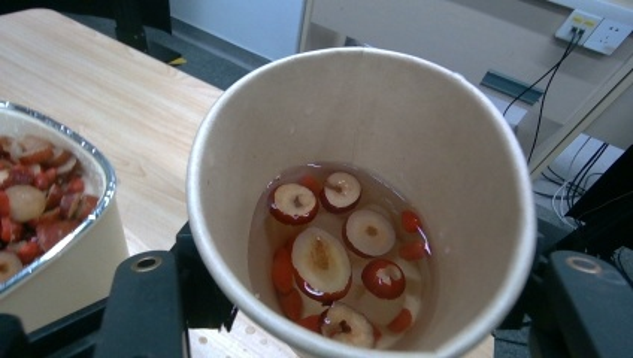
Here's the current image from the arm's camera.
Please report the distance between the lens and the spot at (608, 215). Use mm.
Its depth is about 1046 mm.

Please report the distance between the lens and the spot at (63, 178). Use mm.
Its depth is about 195 mm.

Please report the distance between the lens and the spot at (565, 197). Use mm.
Its depth is about 1416 mm.

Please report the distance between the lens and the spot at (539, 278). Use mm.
Its depth is about 69 mm.

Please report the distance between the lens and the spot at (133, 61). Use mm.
Its depth is about 493 mm.

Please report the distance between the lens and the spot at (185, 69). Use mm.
Its depth is about 1592 mm.

